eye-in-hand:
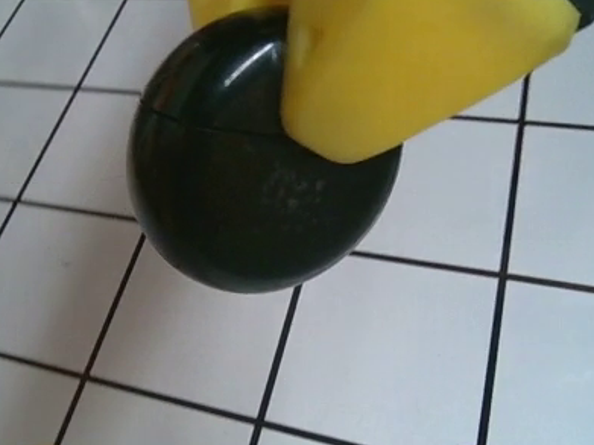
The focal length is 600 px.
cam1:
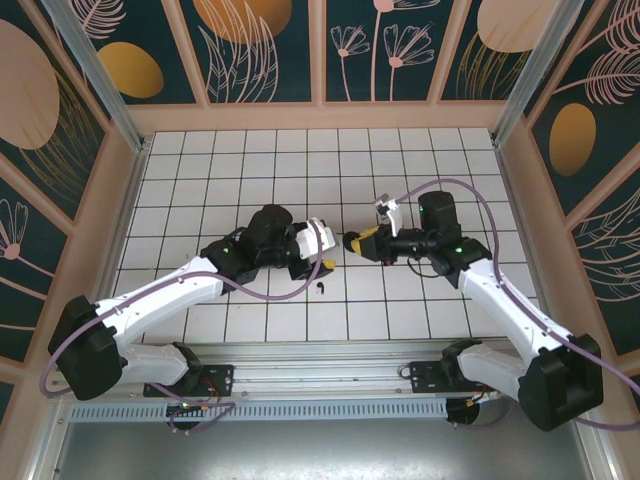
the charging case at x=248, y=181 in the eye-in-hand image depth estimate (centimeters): 9.3
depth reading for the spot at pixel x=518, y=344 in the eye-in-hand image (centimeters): 28.9
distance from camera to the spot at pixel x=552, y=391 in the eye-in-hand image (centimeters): 27.6
